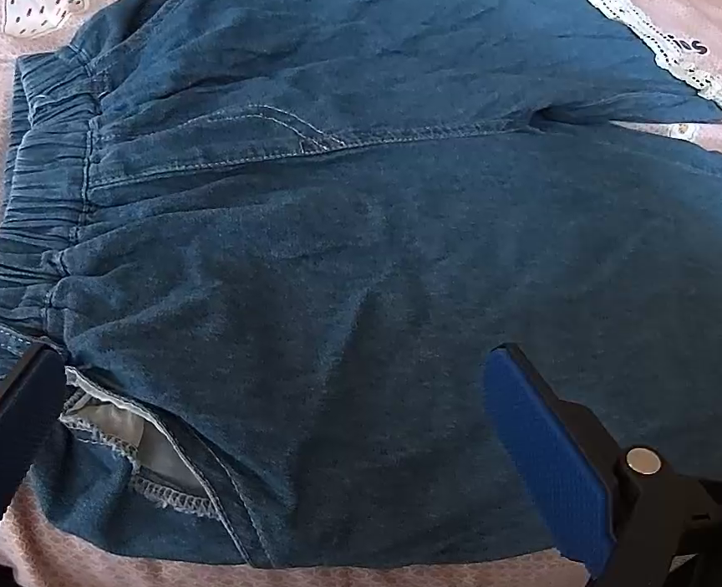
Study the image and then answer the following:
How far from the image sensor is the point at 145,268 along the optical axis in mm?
163

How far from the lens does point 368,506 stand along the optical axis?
145 mm

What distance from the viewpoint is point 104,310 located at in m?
0.148

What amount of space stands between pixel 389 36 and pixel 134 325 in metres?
0.228

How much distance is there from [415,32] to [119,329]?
25.0 centimetres

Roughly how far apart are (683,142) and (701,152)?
0.051 feet

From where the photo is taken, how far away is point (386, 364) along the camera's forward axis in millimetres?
168

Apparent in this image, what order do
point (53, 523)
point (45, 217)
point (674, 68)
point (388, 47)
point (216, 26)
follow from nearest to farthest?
point (53, 523) < point (45, 217) < point (216, 26) < point (388, 47) < point (674, 68)

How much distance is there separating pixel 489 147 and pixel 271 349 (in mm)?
144

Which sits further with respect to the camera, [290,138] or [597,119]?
[597,119]

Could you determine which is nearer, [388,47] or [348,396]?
[348,396]

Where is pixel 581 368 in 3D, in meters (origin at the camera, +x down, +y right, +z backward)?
(0.030, 0.084, -0.182)

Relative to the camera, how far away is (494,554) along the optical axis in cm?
15.2

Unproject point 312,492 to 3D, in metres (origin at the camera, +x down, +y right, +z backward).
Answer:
(0.057, -0.012, -0.140)

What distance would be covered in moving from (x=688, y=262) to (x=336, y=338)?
184mm

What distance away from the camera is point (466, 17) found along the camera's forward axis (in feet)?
1.020

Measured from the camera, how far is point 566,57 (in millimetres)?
309

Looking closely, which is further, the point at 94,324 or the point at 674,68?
the point at 674,68

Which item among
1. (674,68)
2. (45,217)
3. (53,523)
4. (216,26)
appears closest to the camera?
(53,523)

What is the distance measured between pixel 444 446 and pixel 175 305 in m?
0.096

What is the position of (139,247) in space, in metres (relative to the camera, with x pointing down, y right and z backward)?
(-0.015, -0.077, -0.167)

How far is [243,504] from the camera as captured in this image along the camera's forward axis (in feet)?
0.436

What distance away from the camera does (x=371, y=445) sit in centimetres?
15.3
